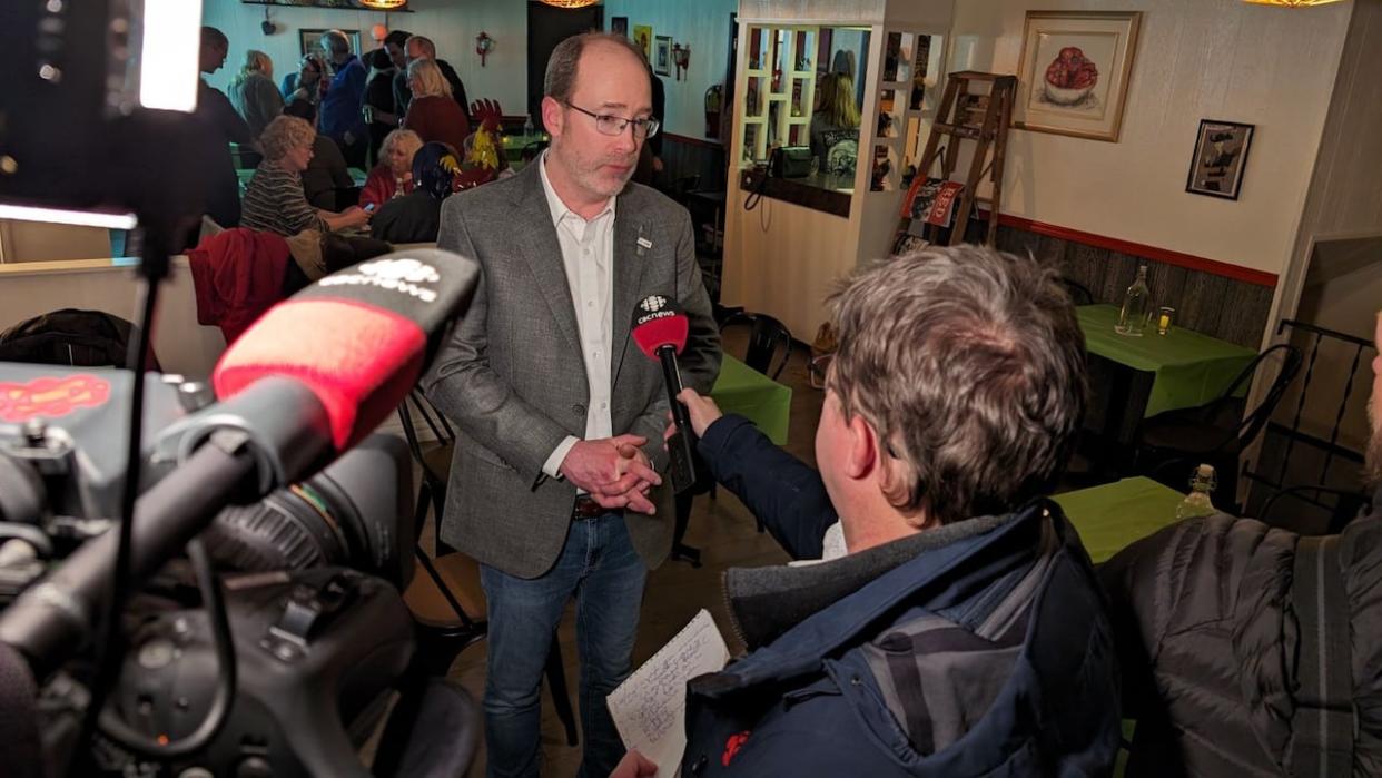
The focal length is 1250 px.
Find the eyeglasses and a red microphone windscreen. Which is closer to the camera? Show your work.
Eyeglasses: at (621, 124), depth ≈ 179.7 cm
Red microphone windscreen: at (331, 358), depth ≈ 64.9 cm
Depths: 64.9 < 179.7
Closer to the camera: red microphone windscreen
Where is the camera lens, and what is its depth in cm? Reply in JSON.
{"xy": [327, 519], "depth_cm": 75.2}
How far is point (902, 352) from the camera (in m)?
1.047
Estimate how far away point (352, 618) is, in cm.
68.8
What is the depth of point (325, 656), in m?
0.665
